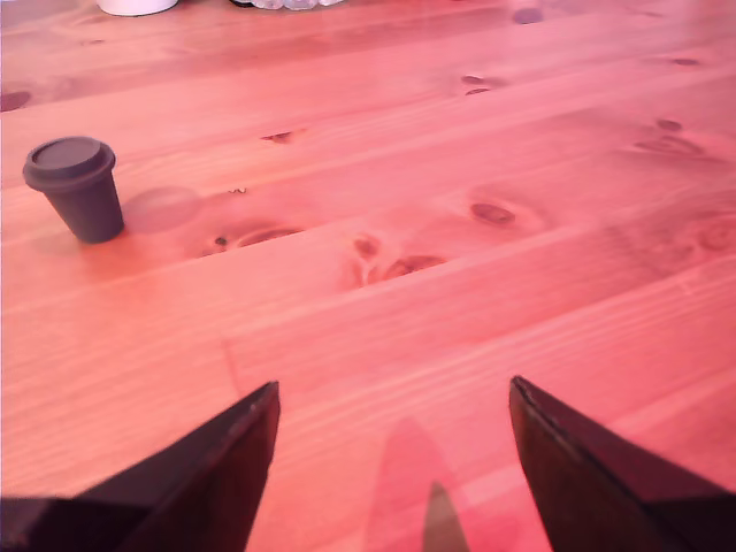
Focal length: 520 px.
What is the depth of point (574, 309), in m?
0.22
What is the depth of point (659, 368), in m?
0.20
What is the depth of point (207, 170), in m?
0.29
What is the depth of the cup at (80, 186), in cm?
22.4
